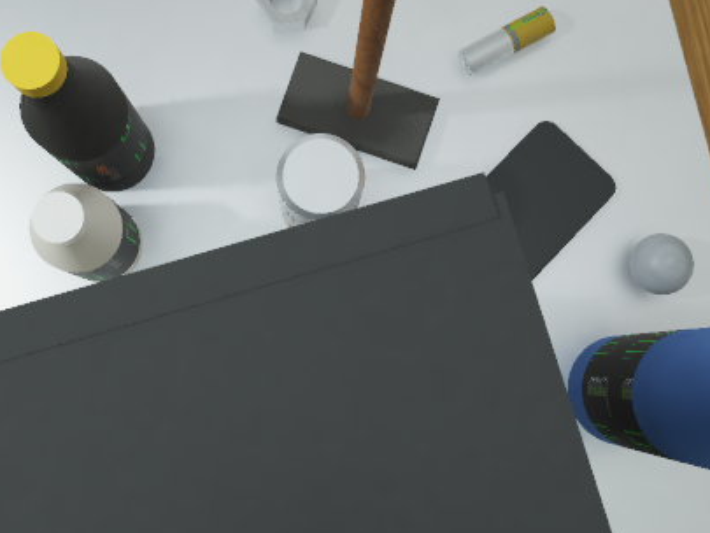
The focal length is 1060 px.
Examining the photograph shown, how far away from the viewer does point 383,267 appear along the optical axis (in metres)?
0.285

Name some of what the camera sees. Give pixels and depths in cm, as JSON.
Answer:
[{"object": "bottle", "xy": [707, 397], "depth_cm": 53.5}, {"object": "ball", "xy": [661, 263], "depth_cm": 72.4}, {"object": "can", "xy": [318, 179], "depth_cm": 62.6}]

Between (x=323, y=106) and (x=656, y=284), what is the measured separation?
0.261m

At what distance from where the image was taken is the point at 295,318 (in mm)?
283

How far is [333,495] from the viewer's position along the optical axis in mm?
279

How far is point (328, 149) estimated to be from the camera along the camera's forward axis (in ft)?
2.059

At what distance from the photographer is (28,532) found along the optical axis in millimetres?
275

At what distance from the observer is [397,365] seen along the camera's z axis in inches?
11.13

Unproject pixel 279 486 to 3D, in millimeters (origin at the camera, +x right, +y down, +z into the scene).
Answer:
(-20, 57, 279)

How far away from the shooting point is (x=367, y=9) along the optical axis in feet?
1.719

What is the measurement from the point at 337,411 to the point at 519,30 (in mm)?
532

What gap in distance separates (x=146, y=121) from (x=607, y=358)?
1.177ft

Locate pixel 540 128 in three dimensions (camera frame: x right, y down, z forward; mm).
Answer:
(134, -99, 763)

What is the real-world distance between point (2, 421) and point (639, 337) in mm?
468

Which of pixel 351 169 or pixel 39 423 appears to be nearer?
pixel 39 423

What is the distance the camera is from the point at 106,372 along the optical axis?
279mm
